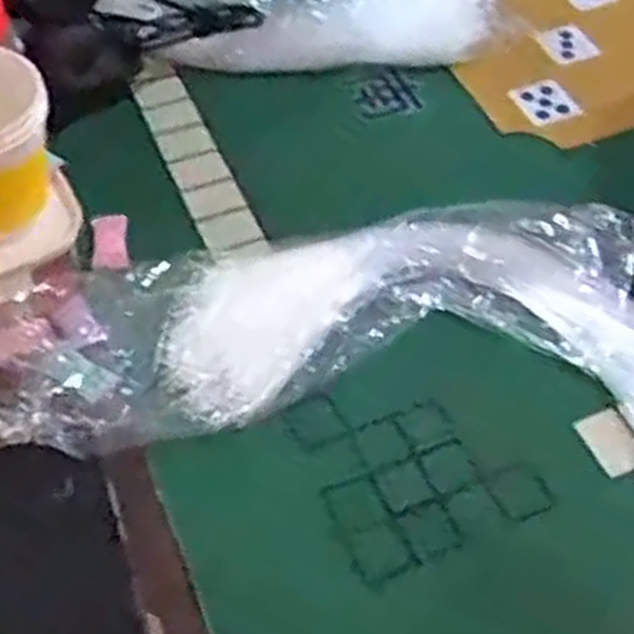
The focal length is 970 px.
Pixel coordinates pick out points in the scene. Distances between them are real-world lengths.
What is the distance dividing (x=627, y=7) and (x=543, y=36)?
0.096 metres

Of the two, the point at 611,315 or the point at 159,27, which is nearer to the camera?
the point at 611,315

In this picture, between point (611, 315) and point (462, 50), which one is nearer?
point (611, 315)

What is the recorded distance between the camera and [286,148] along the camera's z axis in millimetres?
743

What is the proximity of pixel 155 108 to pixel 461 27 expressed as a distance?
253 millimetres

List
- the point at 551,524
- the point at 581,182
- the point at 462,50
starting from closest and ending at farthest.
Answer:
the point at 551,524
the point at 581,182
the point at 462,50

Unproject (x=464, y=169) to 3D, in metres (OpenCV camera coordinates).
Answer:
(0.111, -0.111, 0.723)

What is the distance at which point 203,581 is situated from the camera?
0.573m

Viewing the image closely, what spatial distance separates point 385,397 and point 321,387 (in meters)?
0.038

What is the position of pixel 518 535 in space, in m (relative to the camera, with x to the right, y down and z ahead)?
(0.113, 0.122, 0.548)

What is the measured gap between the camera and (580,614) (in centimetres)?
55.9

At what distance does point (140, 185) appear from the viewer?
688 mm

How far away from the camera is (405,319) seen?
601 millimetres

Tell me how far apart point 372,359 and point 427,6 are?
0.342 meters

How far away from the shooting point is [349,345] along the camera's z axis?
59.3cm

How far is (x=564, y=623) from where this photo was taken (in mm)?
560

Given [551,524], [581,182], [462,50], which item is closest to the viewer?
[551,524]

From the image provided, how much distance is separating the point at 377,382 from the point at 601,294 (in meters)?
0.153

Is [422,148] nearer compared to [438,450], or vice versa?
[438,450]

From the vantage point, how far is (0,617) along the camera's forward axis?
717 millimetres

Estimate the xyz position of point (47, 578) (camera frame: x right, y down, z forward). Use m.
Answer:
(-0.196, 0.191, 0.735)

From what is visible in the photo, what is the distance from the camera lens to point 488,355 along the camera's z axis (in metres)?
0.592

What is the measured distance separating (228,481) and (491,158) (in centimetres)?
31.9
